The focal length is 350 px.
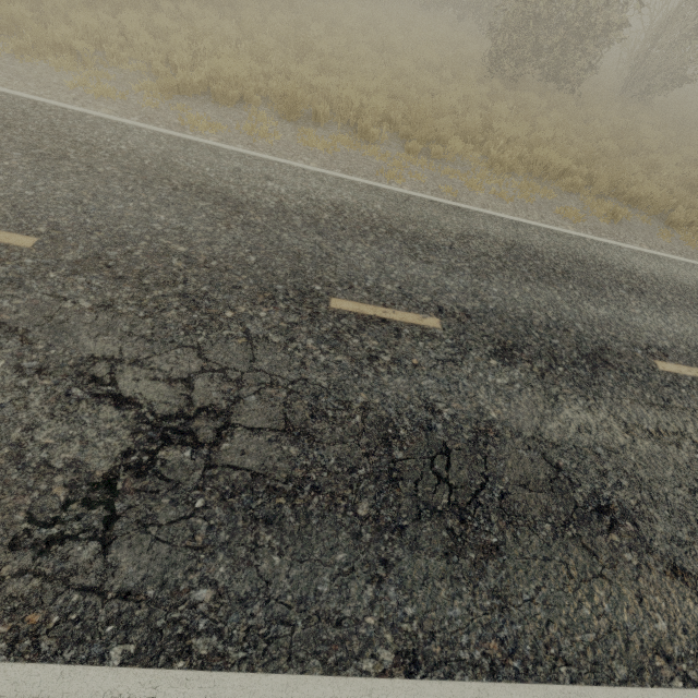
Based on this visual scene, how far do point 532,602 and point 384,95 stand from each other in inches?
438

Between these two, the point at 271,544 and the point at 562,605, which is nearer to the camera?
the point at 271,544

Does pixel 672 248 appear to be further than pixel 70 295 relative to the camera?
Yes

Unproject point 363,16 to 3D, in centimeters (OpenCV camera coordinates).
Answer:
(67, -1522, 1599)

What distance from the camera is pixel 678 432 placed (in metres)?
4.52

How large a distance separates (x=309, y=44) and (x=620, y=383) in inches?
501

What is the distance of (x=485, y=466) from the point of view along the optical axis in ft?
12.0

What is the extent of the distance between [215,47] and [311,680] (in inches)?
523

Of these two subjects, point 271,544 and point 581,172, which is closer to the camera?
point 271,544

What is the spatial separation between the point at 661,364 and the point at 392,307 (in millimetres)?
4245

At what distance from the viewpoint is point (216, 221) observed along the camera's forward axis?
16.4 feet

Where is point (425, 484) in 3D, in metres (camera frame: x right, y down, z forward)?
(0.75, 1.32, 3.40)

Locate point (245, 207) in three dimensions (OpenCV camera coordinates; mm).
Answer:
(-1584, -2170, 5363)

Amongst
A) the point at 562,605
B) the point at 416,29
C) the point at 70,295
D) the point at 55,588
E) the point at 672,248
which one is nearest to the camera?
the point at 55,588

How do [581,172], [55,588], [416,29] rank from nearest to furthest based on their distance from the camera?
[55,588]
[581,172]
[416,29]

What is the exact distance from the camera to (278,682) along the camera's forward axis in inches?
95.0

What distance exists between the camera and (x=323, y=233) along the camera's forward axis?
5.38 m

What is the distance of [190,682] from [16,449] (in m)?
2.21

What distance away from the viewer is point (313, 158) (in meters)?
7.31

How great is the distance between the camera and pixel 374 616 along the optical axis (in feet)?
8.95

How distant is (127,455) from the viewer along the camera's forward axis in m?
2.97

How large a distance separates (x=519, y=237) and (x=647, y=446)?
4246 millimetres

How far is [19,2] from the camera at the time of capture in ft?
25.3
